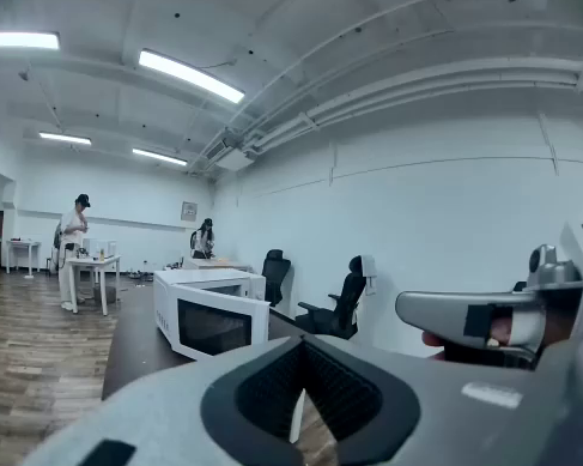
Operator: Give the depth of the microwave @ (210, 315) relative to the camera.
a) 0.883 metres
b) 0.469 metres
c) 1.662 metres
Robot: b
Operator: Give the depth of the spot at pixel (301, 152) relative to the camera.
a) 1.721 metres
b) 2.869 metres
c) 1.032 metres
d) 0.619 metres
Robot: b
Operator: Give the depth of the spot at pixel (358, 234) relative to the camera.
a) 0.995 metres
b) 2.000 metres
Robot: b
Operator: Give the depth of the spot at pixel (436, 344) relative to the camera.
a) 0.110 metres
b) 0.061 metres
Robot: a
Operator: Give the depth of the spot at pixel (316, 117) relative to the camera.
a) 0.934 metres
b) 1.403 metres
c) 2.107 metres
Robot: c
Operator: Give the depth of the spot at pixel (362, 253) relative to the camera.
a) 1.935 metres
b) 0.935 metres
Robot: a
